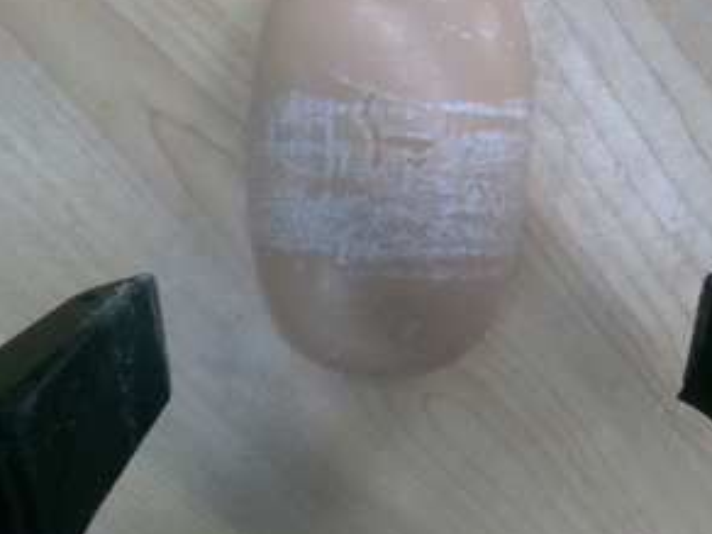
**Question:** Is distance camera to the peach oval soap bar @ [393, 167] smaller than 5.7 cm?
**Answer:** no

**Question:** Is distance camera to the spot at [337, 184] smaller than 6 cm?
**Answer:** no

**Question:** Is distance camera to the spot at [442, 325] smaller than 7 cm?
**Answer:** no

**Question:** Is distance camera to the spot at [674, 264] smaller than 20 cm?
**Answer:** yes

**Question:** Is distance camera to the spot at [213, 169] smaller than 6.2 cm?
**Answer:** no

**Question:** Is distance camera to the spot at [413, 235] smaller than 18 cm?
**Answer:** yes

